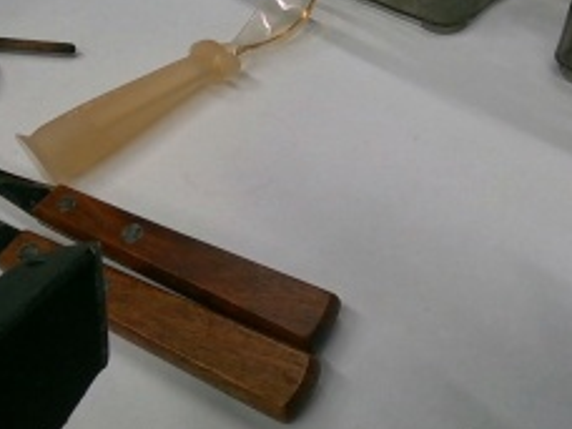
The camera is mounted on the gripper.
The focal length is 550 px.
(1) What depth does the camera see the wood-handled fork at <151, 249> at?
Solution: 148 millimetres
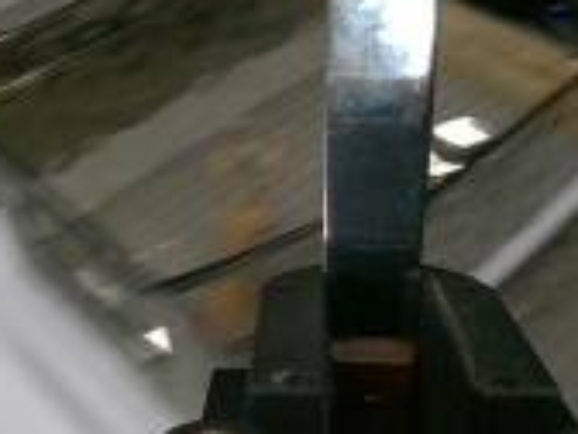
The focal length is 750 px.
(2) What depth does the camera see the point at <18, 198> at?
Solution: 265 millimetres
